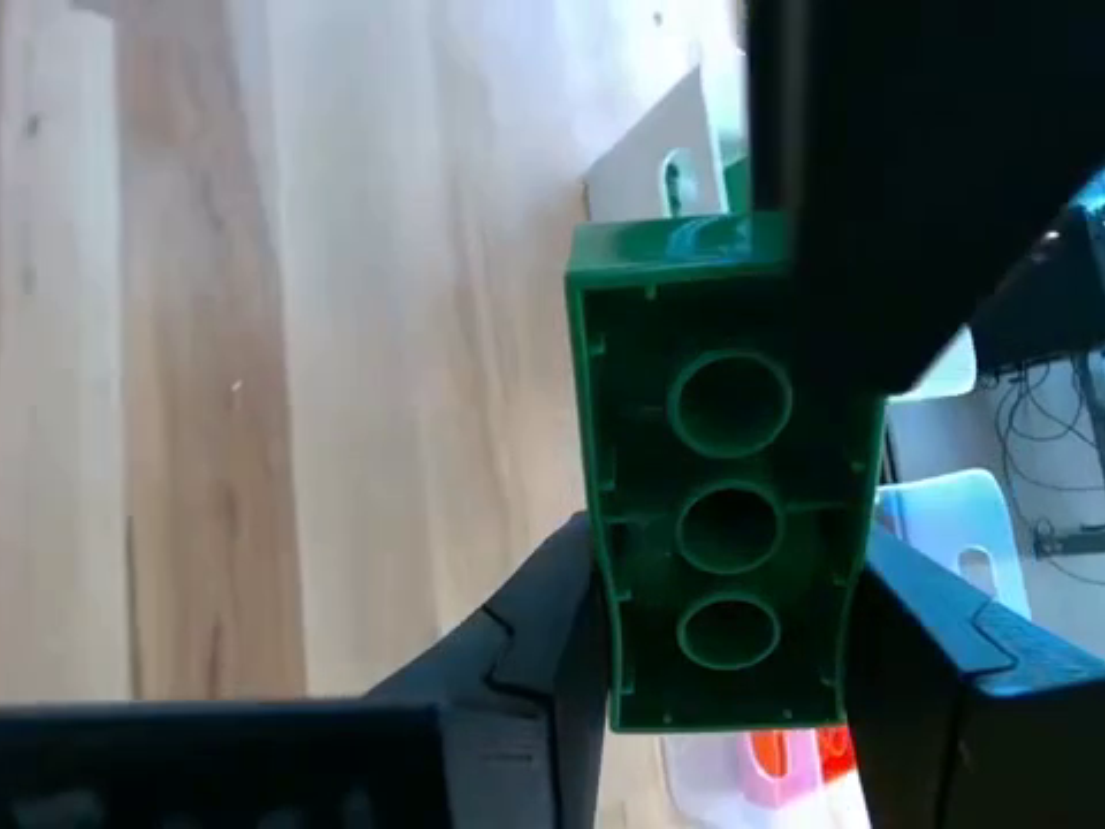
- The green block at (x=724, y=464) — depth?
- The depth of the green block at (x=724, y=464) is 79 mm.
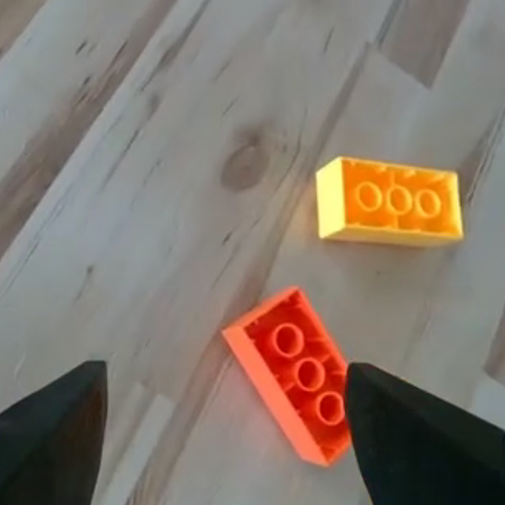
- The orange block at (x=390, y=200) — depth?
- The depth of the orange block at (x=390, y=200) is 243 mm.
